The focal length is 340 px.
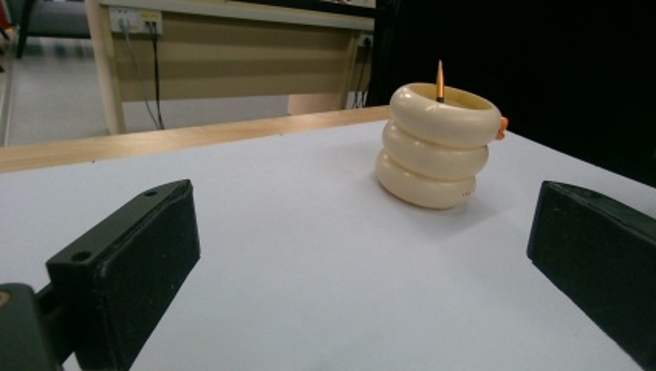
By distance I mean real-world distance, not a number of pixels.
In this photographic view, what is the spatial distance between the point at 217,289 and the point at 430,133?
0.673 ft

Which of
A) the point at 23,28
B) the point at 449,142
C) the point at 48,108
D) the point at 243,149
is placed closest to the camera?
the point at 449,142

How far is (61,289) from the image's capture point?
2.17 inches

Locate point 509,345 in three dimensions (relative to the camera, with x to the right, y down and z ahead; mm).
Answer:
(111, 97, 200)

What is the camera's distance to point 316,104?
221.4cm

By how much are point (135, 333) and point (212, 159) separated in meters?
0.289

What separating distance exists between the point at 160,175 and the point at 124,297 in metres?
0.261

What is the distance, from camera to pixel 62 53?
2.913 m

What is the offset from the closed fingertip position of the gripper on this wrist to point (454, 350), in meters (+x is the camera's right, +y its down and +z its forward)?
(0.063, 0.089, 0.079)

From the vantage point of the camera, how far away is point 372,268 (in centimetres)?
24.0

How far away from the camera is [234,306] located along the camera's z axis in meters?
0.193

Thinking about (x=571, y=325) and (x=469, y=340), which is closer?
(x=469, y=340)

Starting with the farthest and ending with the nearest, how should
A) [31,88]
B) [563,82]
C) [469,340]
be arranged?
[31,88]
[563,82]
[469,340]

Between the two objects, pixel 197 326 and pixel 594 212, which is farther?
pixel 197 326

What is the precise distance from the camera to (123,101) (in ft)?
4.384

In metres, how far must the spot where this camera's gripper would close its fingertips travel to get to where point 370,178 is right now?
0.248

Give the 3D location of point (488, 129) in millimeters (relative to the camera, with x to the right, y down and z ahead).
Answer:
(135, -46, 279)

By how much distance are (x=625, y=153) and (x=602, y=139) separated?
0.070 metres

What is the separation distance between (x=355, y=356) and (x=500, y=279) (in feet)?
0.451

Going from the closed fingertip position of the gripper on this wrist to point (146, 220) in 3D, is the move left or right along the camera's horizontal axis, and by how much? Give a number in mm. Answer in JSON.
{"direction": "left", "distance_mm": 49}

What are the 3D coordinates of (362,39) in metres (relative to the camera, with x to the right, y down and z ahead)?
(0.202, -0.805, 1.850)

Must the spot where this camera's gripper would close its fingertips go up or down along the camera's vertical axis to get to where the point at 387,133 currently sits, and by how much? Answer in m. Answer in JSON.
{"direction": "up", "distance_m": 0.056}

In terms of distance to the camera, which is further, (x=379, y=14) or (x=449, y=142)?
(x=379, y=14)

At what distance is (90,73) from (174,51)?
1.699 meters

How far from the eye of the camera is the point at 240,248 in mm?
236

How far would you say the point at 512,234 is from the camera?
0.306 m

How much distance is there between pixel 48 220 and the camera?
22.8 centimetres
